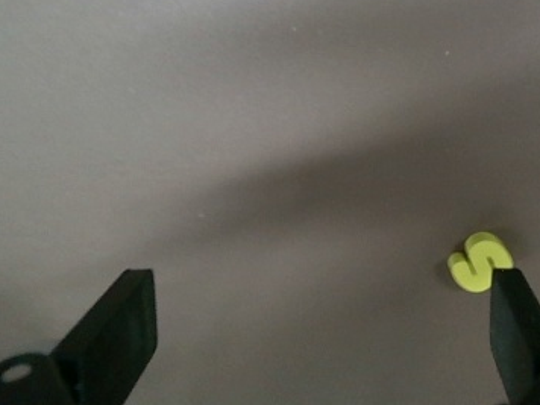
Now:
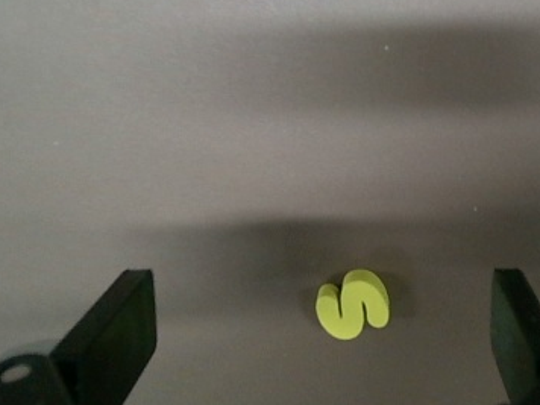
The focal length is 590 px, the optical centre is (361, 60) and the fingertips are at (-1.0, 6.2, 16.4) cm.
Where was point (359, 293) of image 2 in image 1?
[484, 251]
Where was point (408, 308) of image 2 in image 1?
[523, 249]
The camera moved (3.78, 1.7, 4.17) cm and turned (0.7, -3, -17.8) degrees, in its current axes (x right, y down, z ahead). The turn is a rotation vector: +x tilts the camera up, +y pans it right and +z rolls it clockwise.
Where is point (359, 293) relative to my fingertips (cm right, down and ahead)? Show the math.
In image 1: (484, 251)
Lens distortion: small
Without the rotation = (484, 251) rotated by (-0.7, 3, 17.8) degrees = (450, 294)
Disparity in x = 450 − 359 = 91 px
Pixels from centre = 450 − 361 = 89 px
Depth = (focal length × move right − pixels from centre × move ahead) ÷ disparity = (590 × 3.78 − 89 × 4.17) ÷ 91 = (2230.2 − 371.13) ÷ 91 = 1859.07 ÷ 91 = 20.4 cm
Right of the camera = (x − centre x) × depth ÷ focal length = (359 − 361) × 20.4 ÷ 590 = -0.1 cm
Down from the camera = (y − centre y) × depth ÷ focal length = (293 − 60) × 20.4 ÷ 590 = 8.1 cm
From the fingertips = (right, down, depth) − fingertips = (-0.1, 8.1, 20.4) − (-1.0, 6.2, 16.4) = (0.9, 1.9, 4.0) cm
Between the fingers? no
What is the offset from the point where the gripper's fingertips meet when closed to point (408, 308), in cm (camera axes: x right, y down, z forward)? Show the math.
In image 1: (523, 249)
Lens distortion: small
Without the rotation = (523, 249) rotated by (-0.7, 3, 17.8) degrees = (489, 305)
Disparity in x = 489 − 408 = 81 px
Pixels from centre = 489 − 361 = 128 px
Depth = (focal length × move right − pixels from centre × move ahead) ÷ disparity = (590 × 3.78 − 128 × 4.17) ÷ 81 = (2230.2 − 533.76) ÷ 81 = 1696.44 ÷ 81 = 20.9 cm
Right of the camera = (x − centre x) × depth ÷ focal length = (408 − 361) × 20.9 ÷ 590 = 1.7 cm
Down from the camera = (y − centre y) × depth ÷ focal length = (308 − 60) × 20.9 ÷ 590 = 8.8 cm
From the fingertips = (right, down, depth) − fingertips = (1.7, 8.8, 20.9) − (-1.0, 6.2, 16.4) = (2.7, 2.6, 4.5) cm
Between the fingers? no
